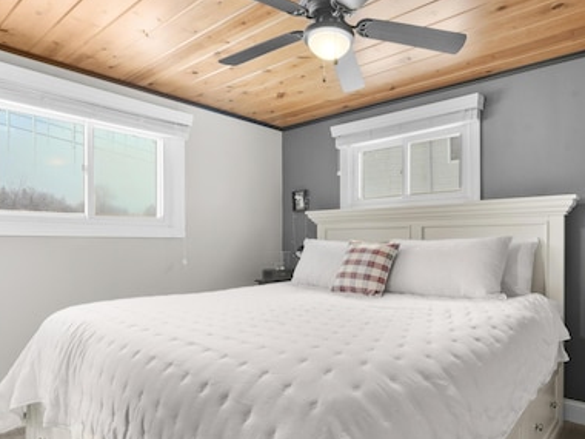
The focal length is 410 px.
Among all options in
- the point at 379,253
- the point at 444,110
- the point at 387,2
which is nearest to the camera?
the point at 387,2

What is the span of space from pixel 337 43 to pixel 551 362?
1776mm

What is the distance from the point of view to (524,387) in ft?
4.49

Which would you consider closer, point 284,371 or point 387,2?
point 284,371

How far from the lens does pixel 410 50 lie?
2527 mm

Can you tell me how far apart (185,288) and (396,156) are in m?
2.05

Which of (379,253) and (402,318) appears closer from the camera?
(402,318)

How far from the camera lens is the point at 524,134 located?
8.47 feet

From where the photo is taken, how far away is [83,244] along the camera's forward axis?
123 inches

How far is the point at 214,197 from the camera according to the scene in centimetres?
382

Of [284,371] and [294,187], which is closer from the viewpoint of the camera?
[284,371]

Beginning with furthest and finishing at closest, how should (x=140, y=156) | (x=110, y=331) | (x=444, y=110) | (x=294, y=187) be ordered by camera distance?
1. (x=294, y=187)
2. (x=140, y=156)
3. (x=444, y=110)
4. (x=110, y=331)

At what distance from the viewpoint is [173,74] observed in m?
3.16

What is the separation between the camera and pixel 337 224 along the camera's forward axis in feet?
11.6

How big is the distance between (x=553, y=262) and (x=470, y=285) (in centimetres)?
64

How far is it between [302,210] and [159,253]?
134 centimetres

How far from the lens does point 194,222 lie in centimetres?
368

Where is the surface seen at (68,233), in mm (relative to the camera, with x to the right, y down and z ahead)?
(-1437, 107, 3054)

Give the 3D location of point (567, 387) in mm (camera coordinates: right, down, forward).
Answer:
(1698, 1039, 2249)

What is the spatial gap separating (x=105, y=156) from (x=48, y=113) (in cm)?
43

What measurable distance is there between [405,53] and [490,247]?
131cm

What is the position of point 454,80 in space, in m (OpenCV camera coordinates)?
(1.19, -1.00, 2.92)

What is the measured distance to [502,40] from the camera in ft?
7.59
